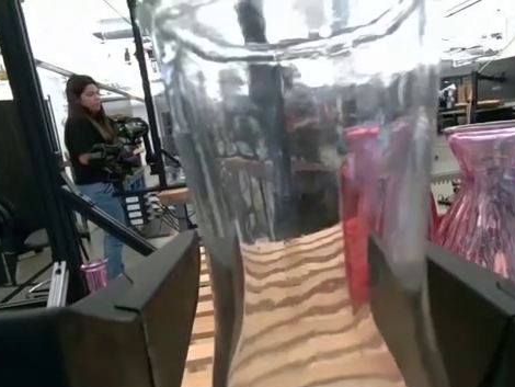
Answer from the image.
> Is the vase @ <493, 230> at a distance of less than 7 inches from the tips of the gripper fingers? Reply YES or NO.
YES.
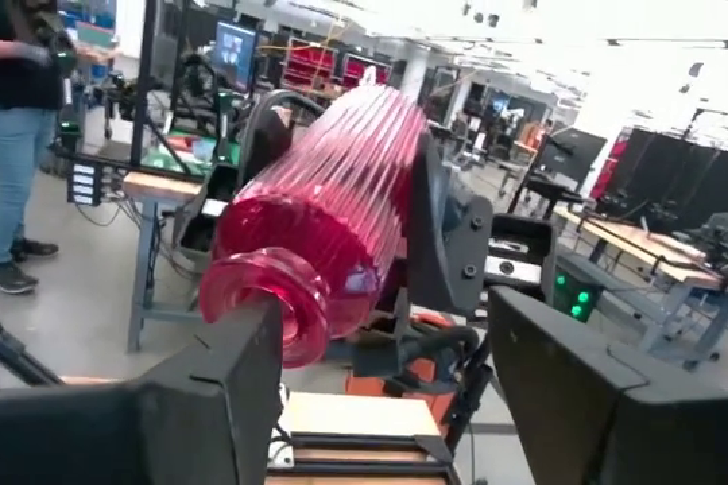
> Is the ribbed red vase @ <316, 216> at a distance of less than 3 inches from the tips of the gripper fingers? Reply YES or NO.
YES.
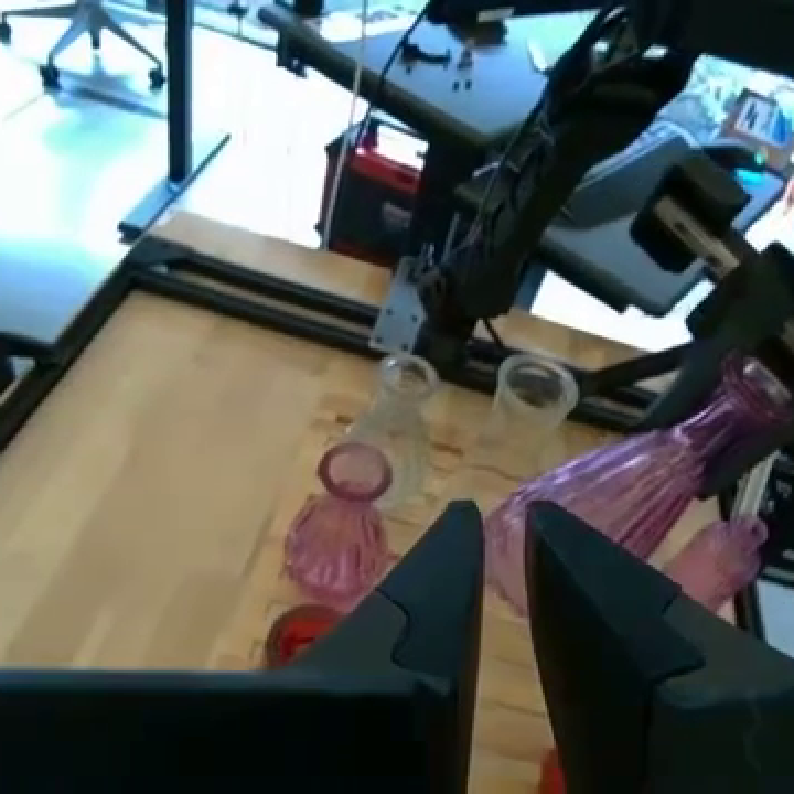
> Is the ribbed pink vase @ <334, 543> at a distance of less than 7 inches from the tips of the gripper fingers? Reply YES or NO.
NO.
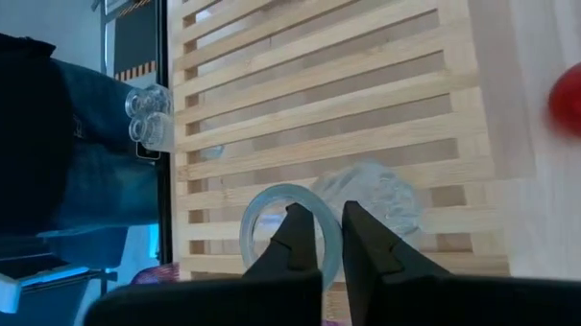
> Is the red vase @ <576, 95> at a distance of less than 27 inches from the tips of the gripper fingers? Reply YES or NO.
YES.
